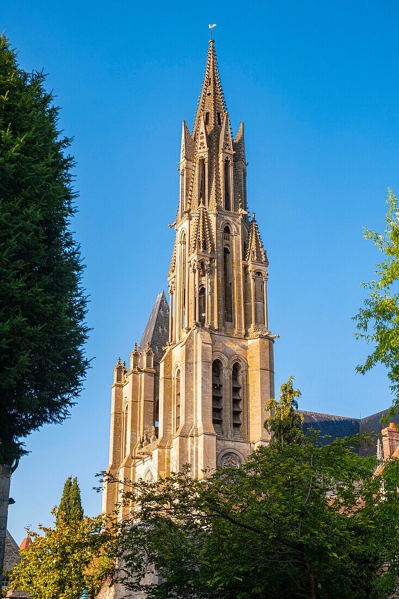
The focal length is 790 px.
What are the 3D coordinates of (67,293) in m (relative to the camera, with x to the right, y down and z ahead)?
(-2.79, -0.12, 16.69)

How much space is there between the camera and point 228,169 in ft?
186

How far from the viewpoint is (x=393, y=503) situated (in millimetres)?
15438

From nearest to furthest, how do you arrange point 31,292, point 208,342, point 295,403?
point 31,292 → point 295,403 → point 208,342

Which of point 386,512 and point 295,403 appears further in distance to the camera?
point 295,403

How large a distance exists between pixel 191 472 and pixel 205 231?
1636 cm

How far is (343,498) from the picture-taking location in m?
17.7

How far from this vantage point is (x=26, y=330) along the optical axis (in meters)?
15.0

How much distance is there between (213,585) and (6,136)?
397 inches

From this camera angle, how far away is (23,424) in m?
16.8

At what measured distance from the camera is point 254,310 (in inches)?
2032

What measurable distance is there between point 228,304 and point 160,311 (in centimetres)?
1130

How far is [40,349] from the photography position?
16.0 m

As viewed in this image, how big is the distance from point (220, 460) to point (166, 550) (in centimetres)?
2919

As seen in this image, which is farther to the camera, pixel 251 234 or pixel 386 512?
pixel 251 234

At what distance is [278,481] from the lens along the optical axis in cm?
1698

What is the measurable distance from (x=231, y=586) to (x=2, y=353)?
7.17 meters

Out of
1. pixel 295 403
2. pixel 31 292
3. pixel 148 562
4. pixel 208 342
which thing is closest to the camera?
pixel 31 292

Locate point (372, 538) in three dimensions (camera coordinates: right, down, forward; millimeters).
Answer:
(3517, 4861, 16094)

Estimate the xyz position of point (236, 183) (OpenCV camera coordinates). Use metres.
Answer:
(2.65, -8.28, 56.72)

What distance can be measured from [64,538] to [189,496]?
58.4 ft

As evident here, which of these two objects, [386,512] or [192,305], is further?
[192,305]

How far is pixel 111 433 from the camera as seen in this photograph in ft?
190
